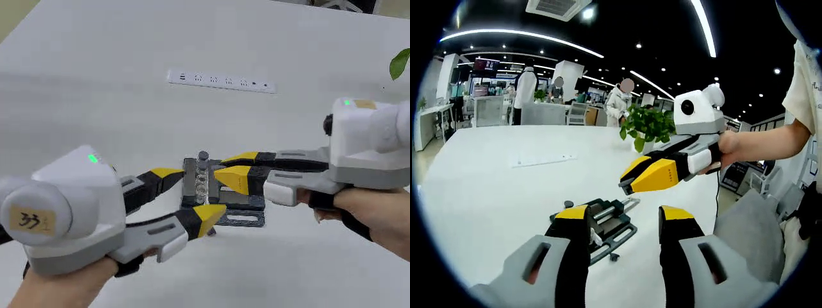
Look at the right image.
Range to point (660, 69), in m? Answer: 4.076 m
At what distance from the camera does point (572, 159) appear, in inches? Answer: 21.5 in
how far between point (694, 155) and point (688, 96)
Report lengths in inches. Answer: 3.7 in
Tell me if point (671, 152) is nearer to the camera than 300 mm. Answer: Yes
